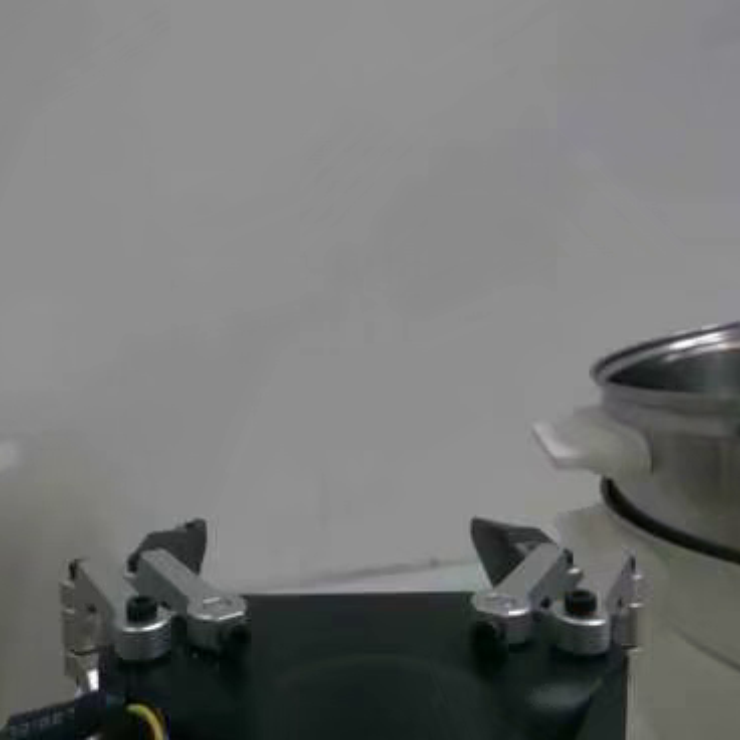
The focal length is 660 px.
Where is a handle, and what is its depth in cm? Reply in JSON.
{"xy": [588, 441], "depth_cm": 33.9}
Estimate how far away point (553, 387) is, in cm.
65.9
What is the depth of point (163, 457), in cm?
71.3
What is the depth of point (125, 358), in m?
0.704
